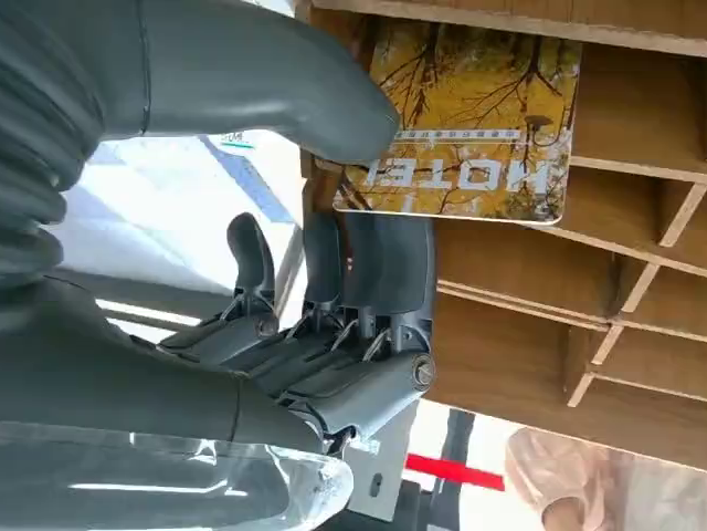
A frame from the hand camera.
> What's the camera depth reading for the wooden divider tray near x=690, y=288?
14.4 cm
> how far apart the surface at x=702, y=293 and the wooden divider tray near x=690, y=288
0.4 cm
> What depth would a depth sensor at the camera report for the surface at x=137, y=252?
316.9 cm
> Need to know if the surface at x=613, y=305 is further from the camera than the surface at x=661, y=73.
yes
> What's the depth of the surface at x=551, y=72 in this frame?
11.8 cm
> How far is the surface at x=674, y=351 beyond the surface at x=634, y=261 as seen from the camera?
2.3 cm
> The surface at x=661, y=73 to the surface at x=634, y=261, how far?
5.3 cm
